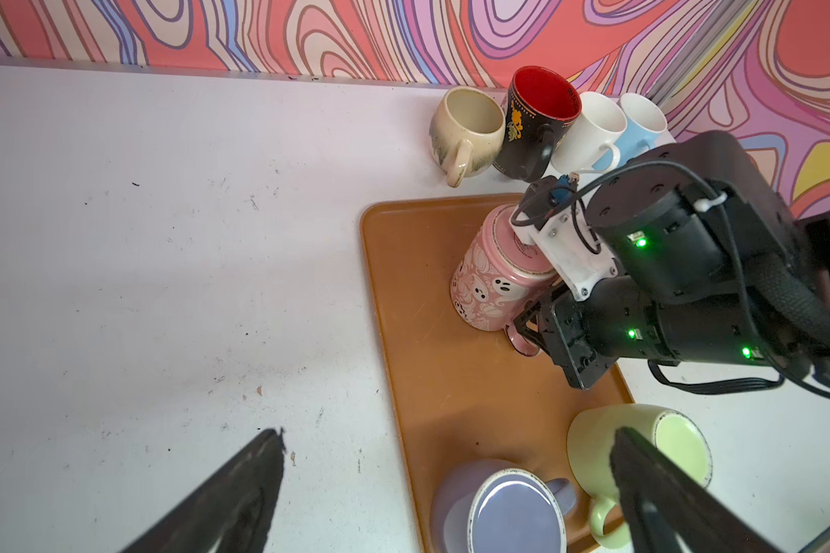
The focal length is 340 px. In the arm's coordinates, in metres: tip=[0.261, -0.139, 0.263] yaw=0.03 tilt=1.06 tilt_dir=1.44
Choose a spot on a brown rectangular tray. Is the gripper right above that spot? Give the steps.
Brown rectangular tray: pixel (431, 379)
Where the gripper would land: (364, 481)
Offset right in the picture ≈ 0.057 m
Offset up in the picture ≈ 0.084 m
Picture right, in the arm's axes = (cos(yaw), sin(yaw)) = (cos(0.03), sin(0.03)) = (1.000, 0.030)
Picture up, in the arm's axes = (-sin(yaw), cos(yaw)) = (-0.030, 1.000)
Move = offset right × picture right + offset up × picture up = 0.057 × (1.000, 0.030) + 0.084 × (-0.030, 1.000) = (0.054, 0.086) m
New position = tip + move = (0.261, -0.139) + (0.054, 0.086) = (0.315, -0.053) m
Distance to move = √(0.054² + 0.086²) = 0.102 m
Lined up (within 0.02 m)? 0.102 ≥ 0.02, so no
